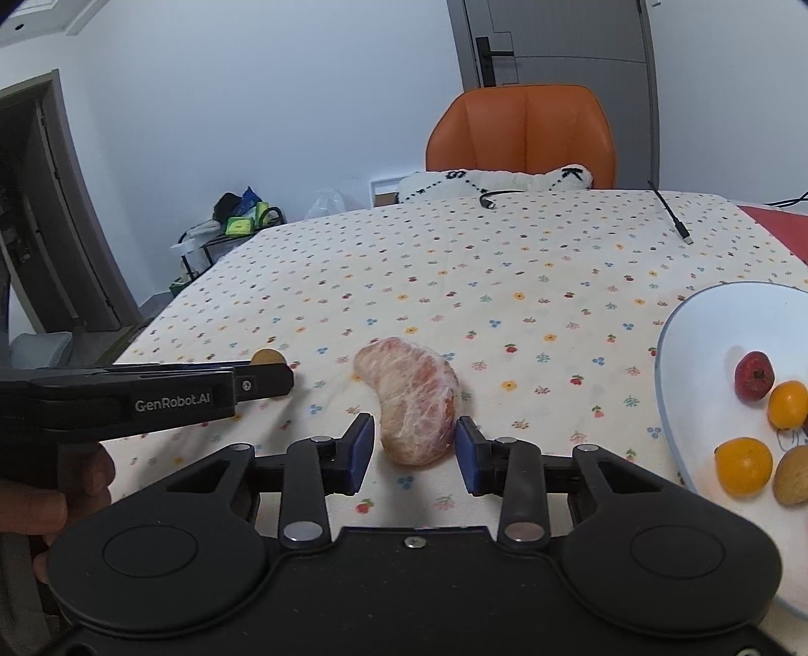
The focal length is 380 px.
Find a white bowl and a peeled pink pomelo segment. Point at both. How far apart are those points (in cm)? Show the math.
White bowl: at (725, 322), depth ≈ 15.9 cm
Peeled pink pomelo segment: at (416, 386), depth ≈ 15.6 cm
Offset across the image ≈ 17.6 cm
Depth offset = 15.9 − 15.6 = 0.3 cm
Total distance = √(offset across the image² + depth offset²) = √(17.6² + 0.3²) = 17.6 cm
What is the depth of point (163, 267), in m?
2.16
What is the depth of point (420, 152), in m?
1.58
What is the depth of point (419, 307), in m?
0.28
